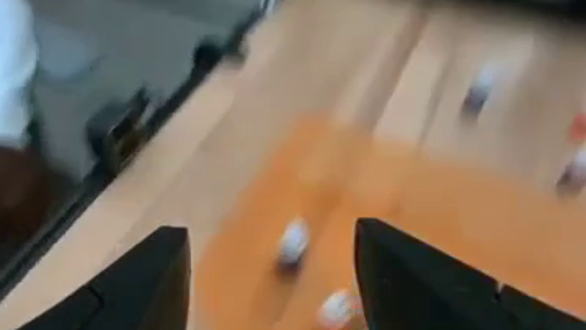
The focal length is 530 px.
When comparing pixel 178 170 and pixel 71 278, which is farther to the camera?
pixel 178 170

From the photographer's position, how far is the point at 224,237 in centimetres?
42.2

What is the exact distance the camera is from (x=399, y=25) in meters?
0.648

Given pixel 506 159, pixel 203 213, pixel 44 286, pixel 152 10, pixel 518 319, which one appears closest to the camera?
pixel 518 319

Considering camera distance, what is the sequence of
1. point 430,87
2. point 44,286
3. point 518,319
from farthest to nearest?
point 430,87 → point 44,286 → point 518,319

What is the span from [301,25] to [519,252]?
35.3cm

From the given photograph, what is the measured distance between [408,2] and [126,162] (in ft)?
1.389

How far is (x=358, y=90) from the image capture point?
561 mm

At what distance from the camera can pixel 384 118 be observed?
20.96 inches

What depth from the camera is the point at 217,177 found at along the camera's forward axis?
0.467m

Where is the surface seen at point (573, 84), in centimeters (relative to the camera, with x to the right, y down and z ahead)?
(28.7, -8.4, 58.6)

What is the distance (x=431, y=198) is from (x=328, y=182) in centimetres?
8.6

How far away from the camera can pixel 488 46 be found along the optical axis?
2.054ft

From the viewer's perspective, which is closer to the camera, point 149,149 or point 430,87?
point 149,149

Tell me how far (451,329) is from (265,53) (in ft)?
1.794

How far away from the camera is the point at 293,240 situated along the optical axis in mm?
417

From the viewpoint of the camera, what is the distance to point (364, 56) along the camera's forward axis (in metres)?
0.603

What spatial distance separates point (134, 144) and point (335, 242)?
19.6 centimetres

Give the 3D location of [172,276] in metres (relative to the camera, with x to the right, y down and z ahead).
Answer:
(-0.019, 0.017, 0.080)

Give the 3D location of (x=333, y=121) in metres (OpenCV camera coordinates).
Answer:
(0.038, -0.042, 0.524)

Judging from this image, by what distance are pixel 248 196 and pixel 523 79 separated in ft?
1.082

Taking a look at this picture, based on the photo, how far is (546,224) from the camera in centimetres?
45.5

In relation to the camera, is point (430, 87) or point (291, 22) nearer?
point (430, 87)
